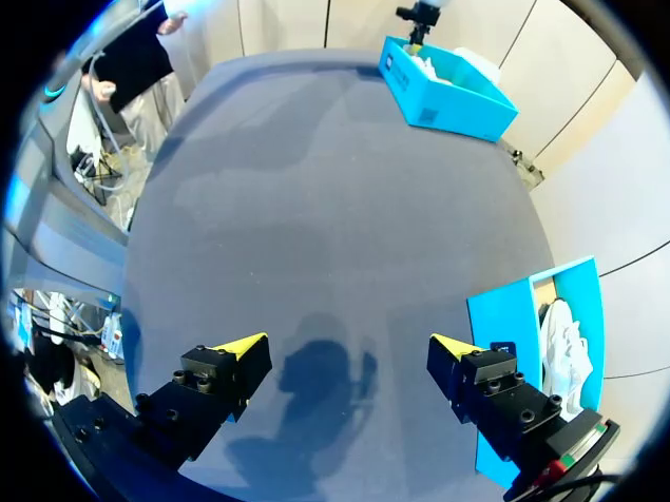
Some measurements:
The distance of point (202, 145) from the turquoise cardboard shoebox at (506, 326) is about 0.67m.
Looking at the turquoise cardboard shoebox at (506, 326) and point (202, 145), the camera sits closer to the turquoise cardboard shoebox at (506, 326).
Between point (289, 401) and point (303, 168), the more distant from the lens is point (303, 168).
The range from the camera to point (202, 201) is 0.35m.
Measured in 3D, the distance from point (289, 401) to point (306, 255) is 0.22m.
Going straight from point (272, 117) to point (202, 201) covers 0.25m.
Given point (306, 255) and point (272, 117), the farther one from the lens is point (272, 117).
From where the picture was taken, point (221, 263) is about 0.32m away.
